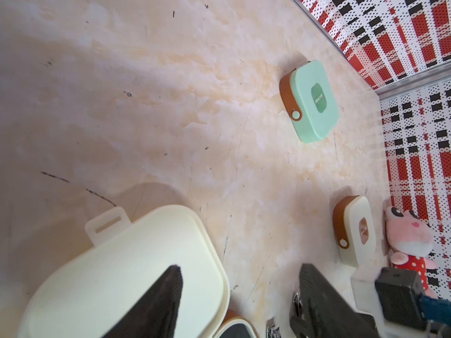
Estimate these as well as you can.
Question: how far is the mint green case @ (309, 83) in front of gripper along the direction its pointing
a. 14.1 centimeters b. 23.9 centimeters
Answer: b

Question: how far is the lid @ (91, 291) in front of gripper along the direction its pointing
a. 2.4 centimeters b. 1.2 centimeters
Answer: b

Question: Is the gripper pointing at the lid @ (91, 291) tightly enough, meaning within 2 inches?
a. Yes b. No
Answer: b

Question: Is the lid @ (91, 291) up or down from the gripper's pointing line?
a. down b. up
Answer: a

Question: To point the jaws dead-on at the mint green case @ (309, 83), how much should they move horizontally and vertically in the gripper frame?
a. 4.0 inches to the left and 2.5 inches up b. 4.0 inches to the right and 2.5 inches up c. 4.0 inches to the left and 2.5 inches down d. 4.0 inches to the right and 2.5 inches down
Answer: b

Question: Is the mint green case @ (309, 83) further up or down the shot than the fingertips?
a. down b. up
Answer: b

